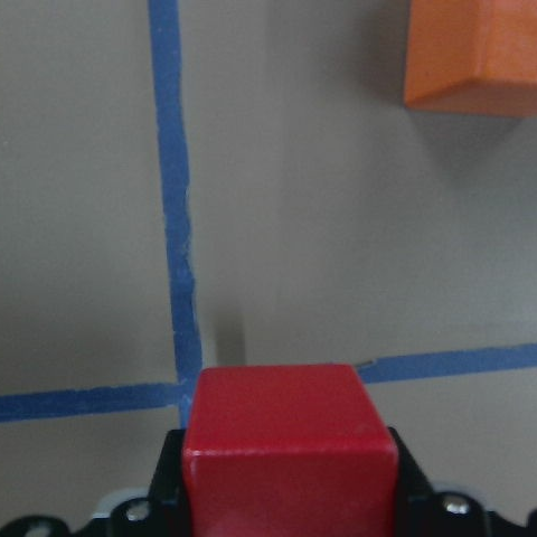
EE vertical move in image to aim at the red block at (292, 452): Up.
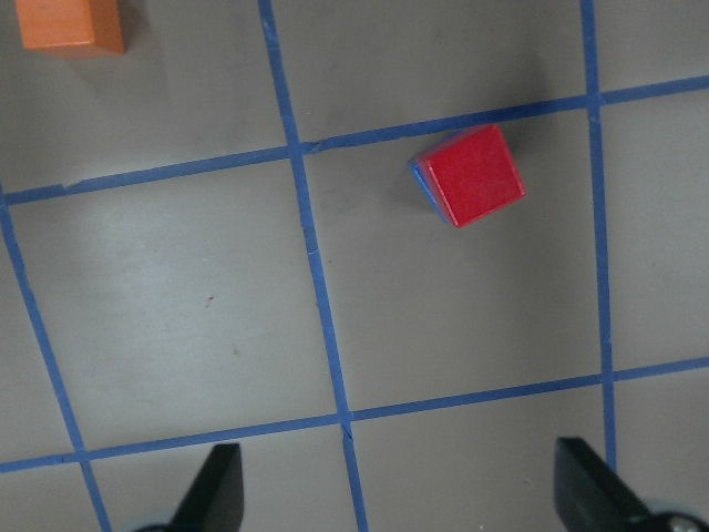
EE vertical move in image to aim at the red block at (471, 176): Up.
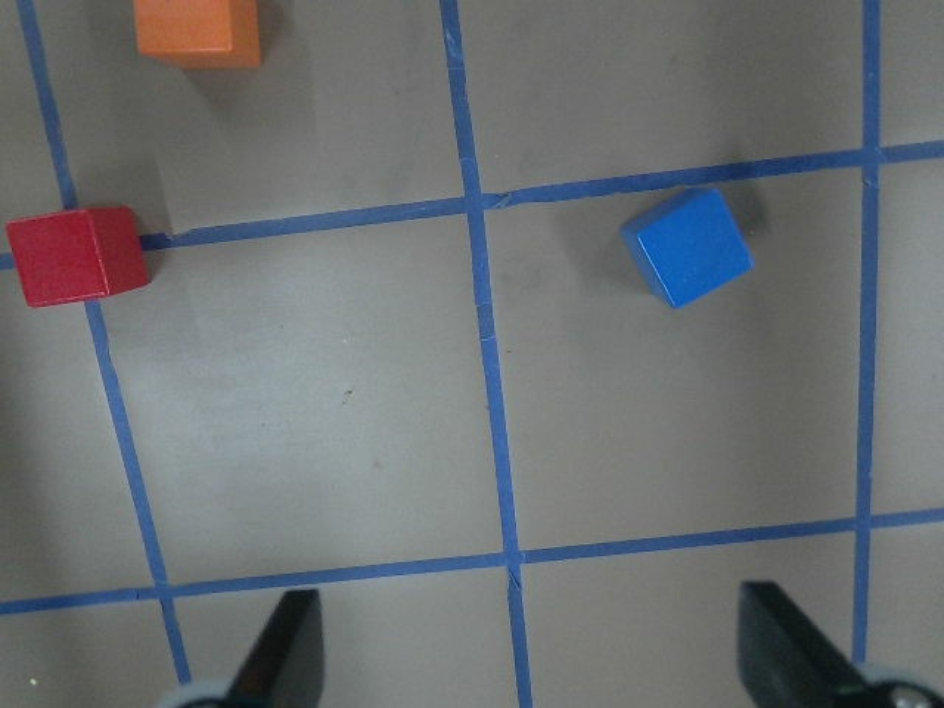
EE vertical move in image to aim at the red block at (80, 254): Up.
